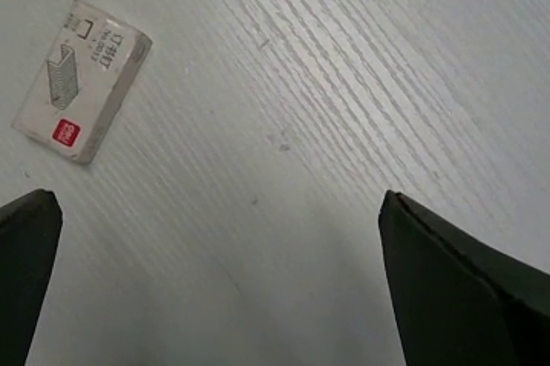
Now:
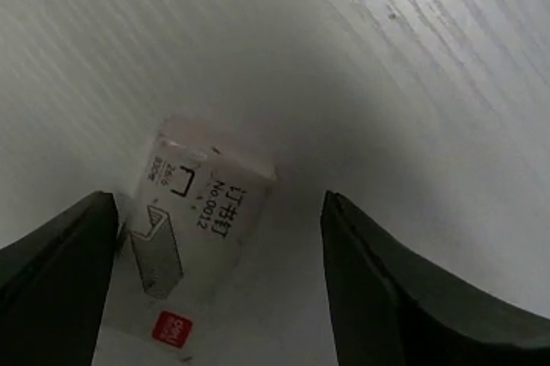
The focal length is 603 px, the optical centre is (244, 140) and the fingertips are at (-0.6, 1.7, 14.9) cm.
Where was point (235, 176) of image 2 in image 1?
[117, 27]
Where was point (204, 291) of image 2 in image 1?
[93, 106]
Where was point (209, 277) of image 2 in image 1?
[100, 96]
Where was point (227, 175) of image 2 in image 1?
[113, 26]
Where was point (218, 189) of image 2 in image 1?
[106, 34]
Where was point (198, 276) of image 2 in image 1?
[89, 94]
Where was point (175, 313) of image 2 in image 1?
[70, 120]
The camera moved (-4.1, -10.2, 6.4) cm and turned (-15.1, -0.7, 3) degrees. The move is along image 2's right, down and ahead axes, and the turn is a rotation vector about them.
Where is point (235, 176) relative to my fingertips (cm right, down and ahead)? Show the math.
Same point in image 1: (117, 27)
Lens distortion: small
Without the rotation = (117, 27) rotated by (15.1, 0.7, -3) degrees = (103, -142)
Disparity in y = -142 - 176 = -318 px
Pixels from centre = -142 - 140 = -282 px
Depth = (focal length * move down - pixels from centre * move ahead) / disparity = (603 * (-10.2) - (-282) * 6.4) / (-318) = (-6150.6 - (-1804.8)) / (-318) = -4345.8 / (-318) = 13.7 cm
Right of the camera = (x - centre x) * depth / focal length = (235 - 244) * 13.7 / 603 = -0.2 cm
Down from the camera = (y - centre y) * depth / focal length = (176 - 140) * 13.7 / 603 = 0.8 cm
Offset = (right, down, depth) - fingertips = (-0.2, 0.8, 13.7) - (-0.6, 1.7, 14.9) = (0.4, -0.9, -1.2) cm
If I closed now, would that point be between the fingertips? maybe
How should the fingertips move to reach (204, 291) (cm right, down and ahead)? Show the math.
Same point in image 1: (93, 106)
Lens distortion: small
Without the rotation = (93, 106) rotated by (15.1, 0.7, -3) degrees = (88, -51)
Disparity in y = -51 - 291 = -342 px
Pixels from centre = -51 - 140 = -191 px
Depth = (focal length * move down - pixels from centre * move ahead) / disparity = (603 * (-10.2) - (-191) * 6.4) / (-342) = (-6150.6 - (-1222.4)) / (-342) = -4928.2 / (-342) = 14.4 cm
Right of the camera = (x - centre x) * depth / focal length = (204 - 244) * 14.4 / 603 = -1.0 cm
Down from the camera = (y - centre y) * depth / focal length = (291 - 140) * 14.4 / 603 = 3.6 cm
Offset = (right, down, depth) - fingertips = (-1.0, 3.6, 14.4) - (-0.6, 1.7, 14.9) = (-0.4, 1.9, -0.5) cm
If I closed now, would that point be between the fingertips? yes
